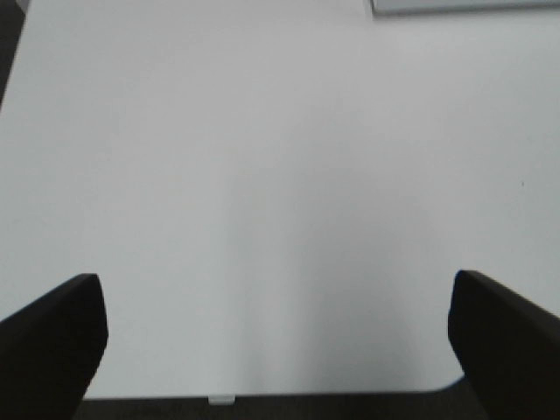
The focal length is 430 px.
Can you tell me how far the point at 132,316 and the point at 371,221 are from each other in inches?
8.27

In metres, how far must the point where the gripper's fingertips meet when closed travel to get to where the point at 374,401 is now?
0.226

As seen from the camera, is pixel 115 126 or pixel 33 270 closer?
pixel 33 270

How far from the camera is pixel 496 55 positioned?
1.471 ft

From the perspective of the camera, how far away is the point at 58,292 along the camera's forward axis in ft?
0.337

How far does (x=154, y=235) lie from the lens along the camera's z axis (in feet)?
1.236

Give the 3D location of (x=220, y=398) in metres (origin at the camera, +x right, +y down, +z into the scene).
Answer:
(-0.041, 0.148, 0.309)

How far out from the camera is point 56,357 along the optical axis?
0.313 feet

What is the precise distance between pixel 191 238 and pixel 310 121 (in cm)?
16.3

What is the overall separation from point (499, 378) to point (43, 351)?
0.327 ft

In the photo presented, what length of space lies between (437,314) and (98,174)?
0.322m

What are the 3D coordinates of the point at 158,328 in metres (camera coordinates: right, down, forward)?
(-0.093, 0.107, 0.337)

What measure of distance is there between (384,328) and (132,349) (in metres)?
0.191

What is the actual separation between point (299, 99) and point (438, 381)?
28.0cm

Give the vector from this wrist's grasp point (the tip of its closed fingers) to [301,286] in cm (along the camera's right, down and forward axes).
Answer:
(1.9, 4.5, 22.6)

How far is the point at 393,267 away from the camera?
35.1 centimetres

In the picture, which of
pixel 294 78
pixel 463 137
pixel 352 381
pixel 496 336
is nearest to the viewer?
pixel 496 336

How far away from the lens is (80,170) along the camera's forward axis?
41.5 centimetres

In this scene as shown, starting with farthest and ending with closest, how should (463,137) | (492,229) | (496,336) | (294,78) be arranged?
1. (294,78)
2. (463,137)
3. (492,229)
4. (496,336)

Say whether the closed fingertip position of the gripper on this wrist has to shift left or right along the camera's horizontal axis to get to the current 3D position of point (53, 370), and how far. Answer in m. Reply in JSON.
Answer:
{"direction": "left", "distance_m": 0.049}

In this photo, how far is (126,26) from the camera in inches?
20.00

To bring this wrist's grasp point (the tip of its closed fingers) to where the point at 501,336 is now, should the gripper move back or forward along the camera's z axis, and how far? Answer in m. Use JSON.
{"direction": "back", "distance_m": 0.023}

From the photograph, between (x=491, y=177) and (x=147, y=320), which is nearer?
(x=147, y=320)

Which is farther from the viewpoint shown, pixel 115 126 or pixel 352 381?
pixel 115 126

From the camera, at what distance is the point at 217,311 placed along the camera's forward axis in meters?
0.341

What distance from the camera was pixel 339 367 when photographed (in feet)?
1.032

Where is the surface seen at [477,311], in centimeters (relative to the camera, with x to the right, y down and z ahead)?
(4.9, 3.0, 10.7)
